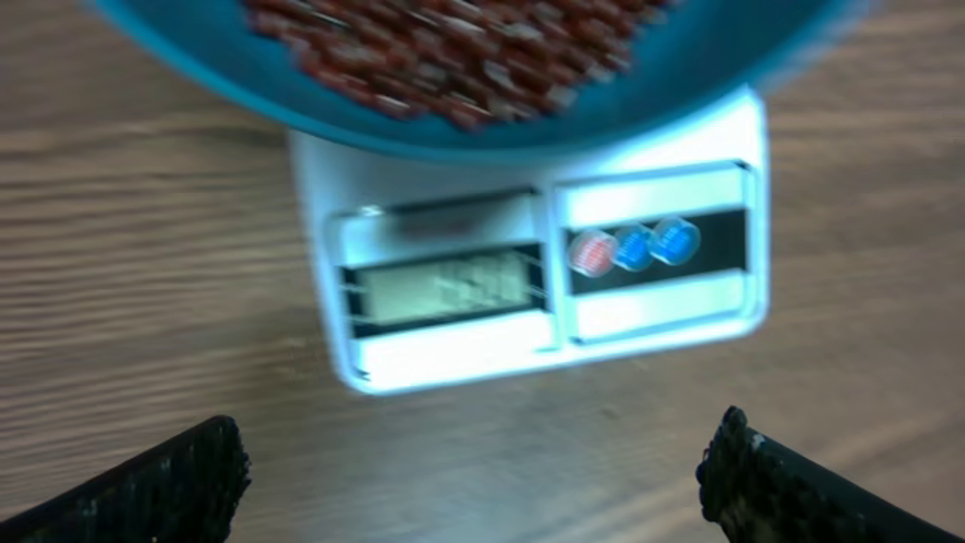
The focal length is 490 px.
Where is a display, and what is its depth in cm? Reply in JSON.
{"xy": [477, 284], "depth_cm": 16.3}
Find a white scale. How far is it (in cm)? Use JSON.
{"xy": [584, 258], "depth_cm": 16.6}
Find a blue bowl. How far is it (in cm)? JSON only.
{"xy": [726, 42], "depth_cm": 11.6}
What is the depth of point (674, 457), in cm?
19.4
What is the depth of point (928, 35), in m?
0.194
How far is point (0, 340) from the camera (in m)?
0.164
